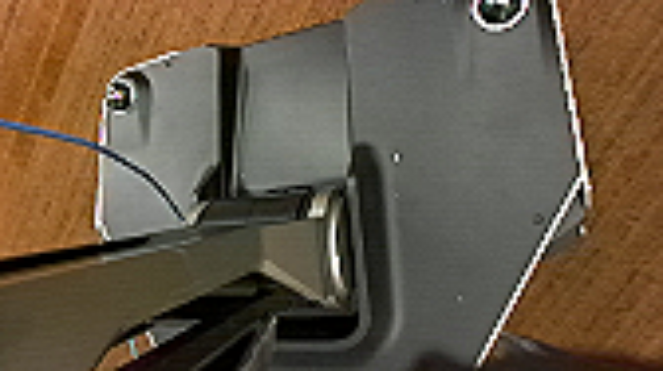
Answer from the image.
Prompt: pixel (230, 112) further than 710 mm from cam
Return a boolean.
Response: False

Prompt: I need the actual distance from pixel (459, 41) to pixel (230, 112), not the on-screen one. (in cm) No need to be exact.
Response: I get 32 cm.

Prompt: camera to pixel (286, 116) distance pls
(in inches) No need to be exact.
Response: About 20 in from the camera.

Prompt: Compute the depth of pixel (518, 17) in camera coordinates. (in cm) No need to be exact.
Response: Depth: 37 cm.

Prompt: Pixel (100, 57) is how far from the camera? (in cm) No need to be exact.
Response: The depth is 93 cm.

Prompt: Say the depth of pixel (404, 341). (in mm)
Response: That's 368 mm.

